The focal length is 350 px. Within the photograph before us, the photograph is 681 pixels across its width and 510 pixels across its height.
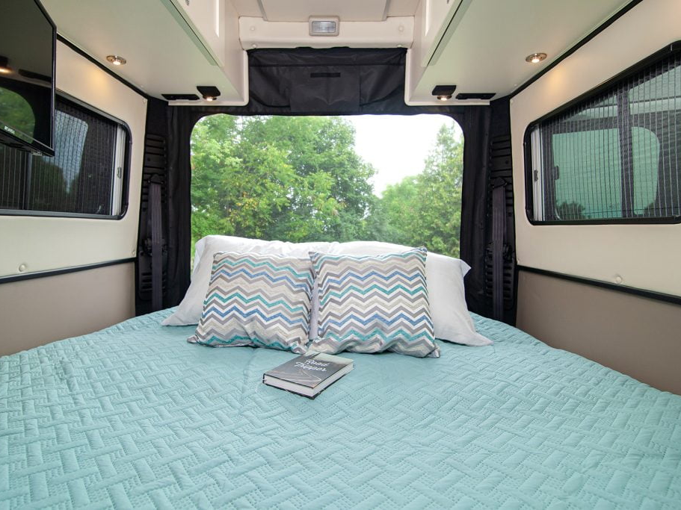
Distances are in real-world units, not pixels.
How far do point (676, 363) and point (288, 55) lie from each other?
2629 mm

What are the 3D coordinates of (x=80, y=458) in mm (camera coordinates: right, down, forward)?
(-550, 431, 709)

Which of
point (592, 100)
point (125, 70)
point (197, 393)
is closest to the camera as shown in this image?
point (197, 393)

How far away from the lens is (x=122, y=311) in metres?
2.30

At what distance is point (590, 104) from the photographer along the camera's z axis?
5.68ft

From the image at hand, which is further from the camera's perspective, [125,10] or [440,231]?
[440,231]

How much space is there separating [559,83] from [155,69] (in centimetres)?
226

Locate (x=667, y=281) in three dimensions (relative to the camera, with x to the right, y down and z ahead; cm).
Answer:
(118, 10, 131)

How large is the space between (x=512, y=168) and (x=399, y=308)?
152 centimetres

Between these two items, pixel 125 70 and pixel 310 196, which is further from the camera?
pixel 310 196

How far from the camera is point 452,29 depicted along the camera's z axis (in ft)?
5.20

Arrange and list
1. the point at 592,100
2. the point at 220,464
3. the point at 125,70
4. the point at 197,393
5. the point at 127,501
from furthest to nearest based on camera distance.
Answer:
the point at 125,70 → the point at 592,100 → the point at 197,393 → the point at 220,464 → the point at 127,501

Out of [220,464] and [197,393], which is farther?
[197,393]

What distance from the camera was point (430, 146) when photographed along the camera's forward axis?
267 centimetres

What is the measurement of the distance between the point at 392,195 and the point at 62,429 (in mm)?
2344

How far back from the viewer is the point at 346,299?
1.52 meters

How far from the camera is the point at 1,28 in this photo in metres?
1.01

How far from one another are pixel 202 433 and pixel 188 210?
202 centimetres

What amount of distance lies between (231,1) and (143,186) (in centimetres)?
134

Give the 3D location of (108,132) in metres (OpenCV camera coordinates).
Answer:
(-1.49, -0.79, 2.17)

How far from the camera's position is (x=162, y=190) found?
2.51 metres

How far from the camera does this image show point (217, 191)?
2.68 m

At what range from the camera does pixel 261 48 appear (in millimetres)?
2405
